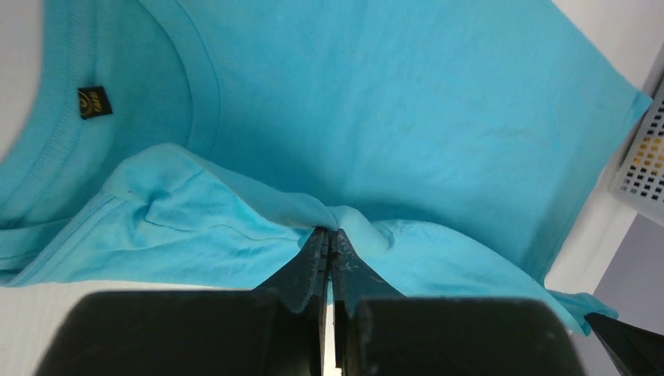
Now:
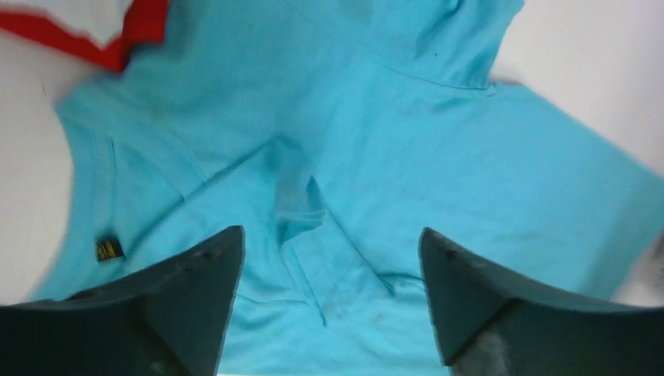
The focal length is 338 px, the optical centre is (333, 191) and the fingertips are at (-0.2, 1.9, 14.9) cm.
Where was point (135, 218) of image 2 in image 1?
[123, 68]
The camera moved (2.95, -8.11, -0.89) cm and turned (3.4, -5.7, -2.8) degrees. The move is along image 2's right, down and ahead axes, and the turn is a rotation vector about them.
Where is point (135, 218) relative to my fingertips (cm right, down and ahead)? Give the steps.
In image 1: (123, 68)
Lens distortion: small
With the camera's turn undone = (123, 68) rotated by (-3.4, 5.7, 2.8) degrees = (176, 87)
Parallax in y = 87 − 218 = -131 px
Pixels from centre = 87 − 191 = -104 px
Depth = (focal length × move down − pixels from centre × move ahead) ÷ parallax = (338 × (-8.11) − (-104) × (-0.89)) ÷ (-131) = (-2741.18 − 92.56) ÷ (-131) = -2833.74 ÷ (-131) = 21.6 cm
Right of the camera = (x − centre x) × depth ÷ focal length = (135 − 333) × 21.6 ÷ 338 = -12.7 cm
Down from the camera = (y − centre y) × depth ÷ focal length = (218 − 191) × 21.6 ÷ 338 = 1.7 cm
Offset = (right, down, depth) − fingertips = (-12.7, 1.7, 21.6) − (-0.2, 1.9, 14.9) = (-12.5, -0.2, 6.7) cm
Between the fingers? no
